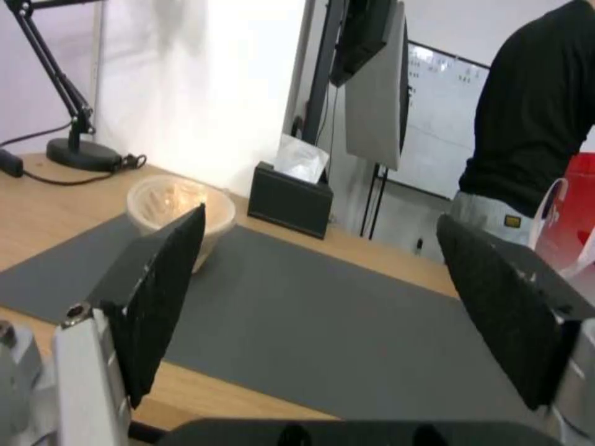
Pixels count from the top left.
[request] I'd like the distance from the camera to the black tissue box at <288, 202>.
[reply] 0.717 meters
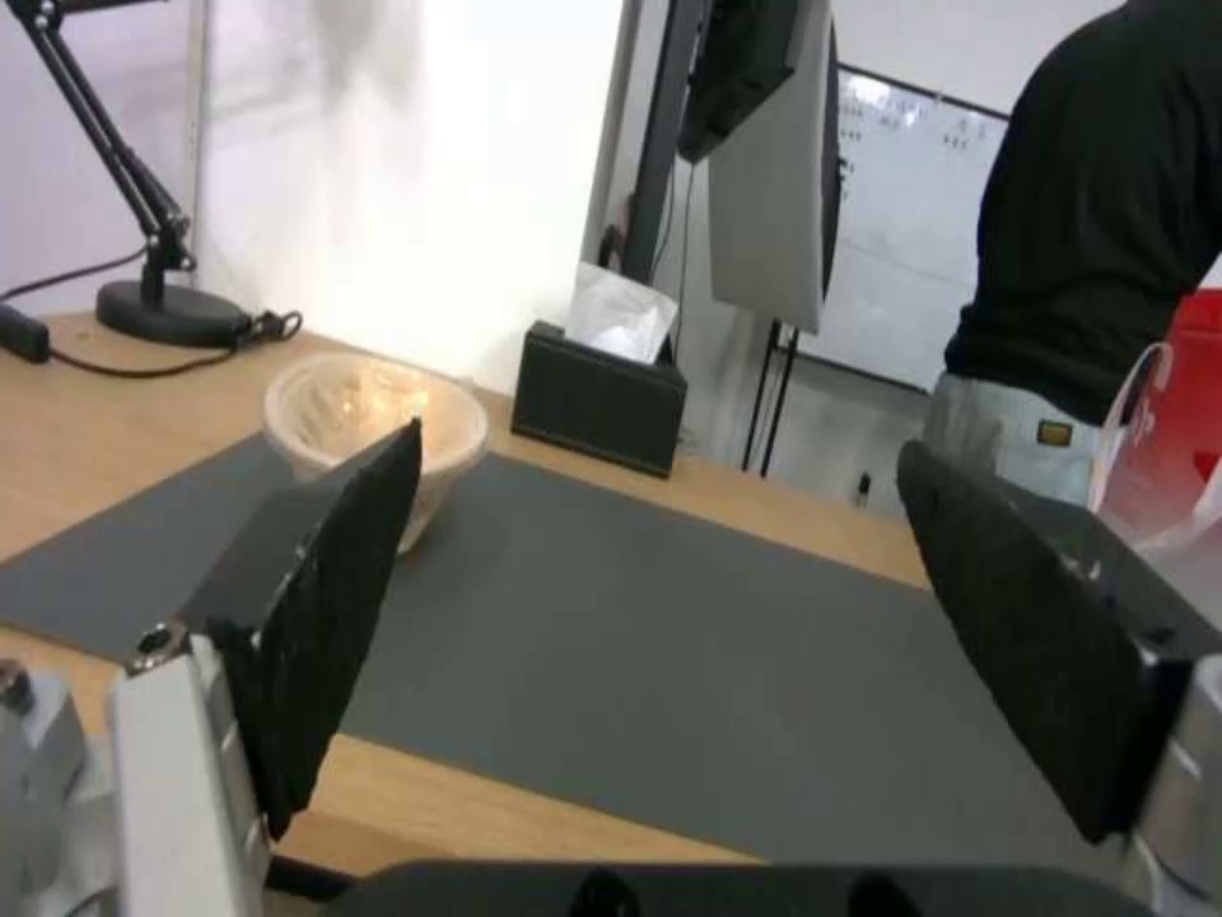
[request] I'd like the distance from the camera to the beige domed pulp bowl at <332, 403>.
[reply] 0.475 meters
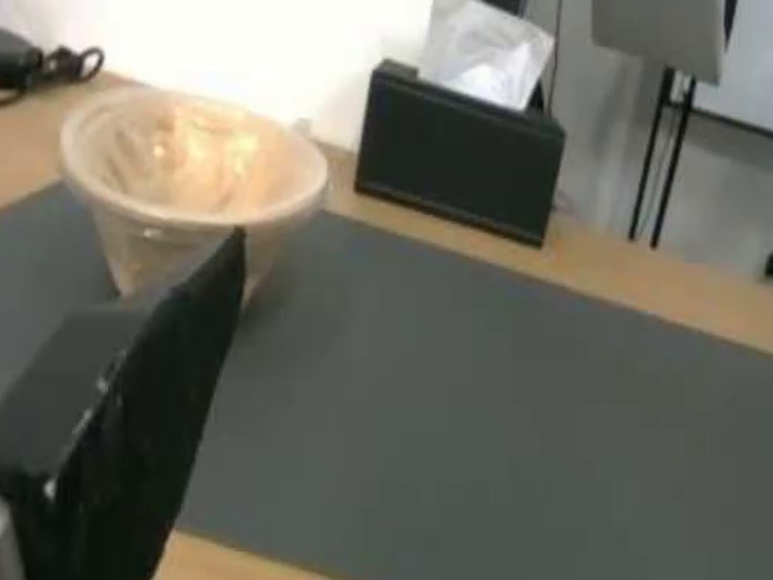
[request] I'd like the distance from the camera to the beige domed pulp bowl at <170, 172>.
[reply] 0.489 meters
